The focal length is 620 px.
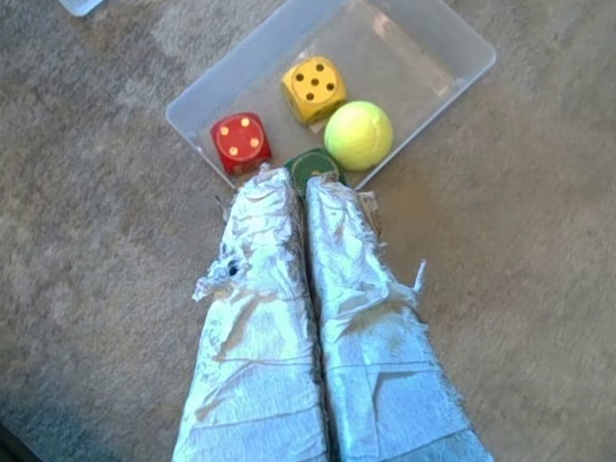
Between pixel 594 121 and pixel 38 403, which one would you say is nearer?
pixel 38 403

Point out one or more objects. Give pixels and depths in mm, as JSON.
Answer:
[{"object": "box", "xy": [397, 40], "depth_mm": 666}]

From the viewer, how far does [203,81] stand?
0.628 m

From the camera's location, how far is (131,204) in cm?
62.3

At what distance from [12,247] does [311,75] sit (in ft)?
1.144

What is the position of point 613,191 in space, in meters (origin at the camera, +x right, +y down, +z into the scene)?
(0.306, -0.040, 0.659)

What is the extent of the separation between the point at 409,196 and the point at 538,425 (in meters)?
0.254

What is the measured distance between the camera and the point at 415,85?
26.02 inches

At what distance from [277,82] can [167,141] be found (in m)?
0.130

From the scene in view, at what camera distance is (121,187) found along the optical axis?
2.050ft

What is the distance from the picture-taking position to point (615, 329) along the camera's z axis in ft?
2.097

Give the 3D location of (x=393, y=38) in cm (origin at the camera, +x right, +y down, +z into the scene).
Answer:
(8.7, -20.3, 66.6)

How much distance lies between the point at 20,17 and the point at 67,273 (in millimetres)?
287

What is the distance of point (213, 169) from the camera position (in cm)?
63.4

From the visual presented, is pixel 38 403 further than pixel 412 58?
No

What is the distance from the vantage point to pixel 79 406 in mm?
591

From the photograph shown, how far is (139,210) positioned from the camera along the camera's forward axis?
623 millimetres
